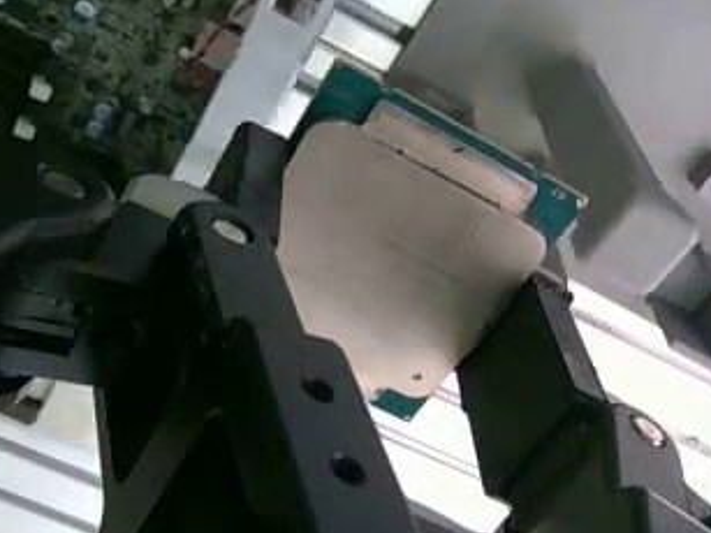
The z-distance from the camera to pixel [195, 172] is 10 inches.
The camera sees pixel [255, 22] at a depth of 9 inches.
The distance separating pixel [258, 425] and pixel [288, 144] is roughly 3 inches.
The distance of pixel [577, 126] from pixel [214, 8] is about 6 inches.
